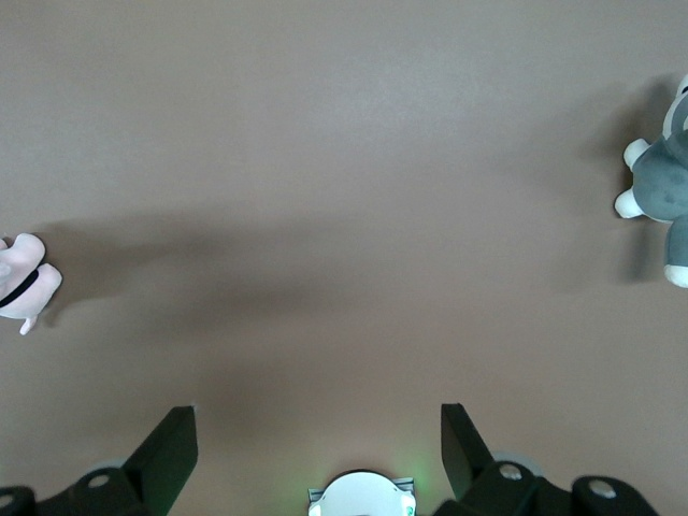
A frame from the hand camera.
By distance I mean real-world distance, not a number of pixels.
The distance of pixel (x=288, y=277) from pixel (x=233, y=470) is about 0.366 m.
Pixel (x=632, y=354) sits 0.673 m from the camera.
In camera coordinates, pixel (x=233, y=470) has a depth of 0.719 m.
